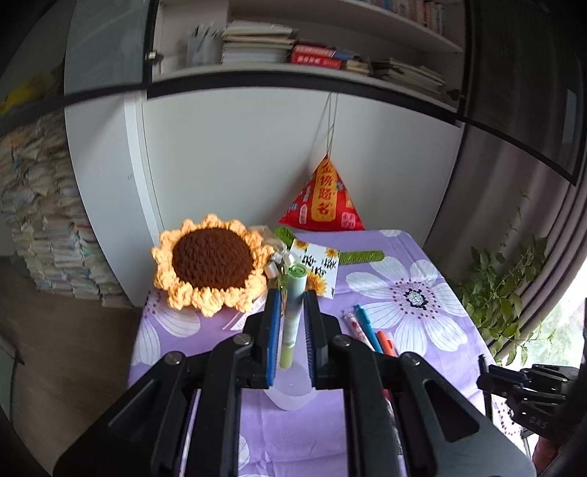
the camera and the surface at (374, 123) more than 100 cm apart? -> no
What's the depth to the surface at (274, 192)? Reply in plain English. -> 65.5 cm or so.
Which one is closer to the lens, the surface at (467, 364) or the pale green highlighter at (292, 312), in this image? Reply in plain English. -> The closer one is the pale green highlighter at (292, 312).
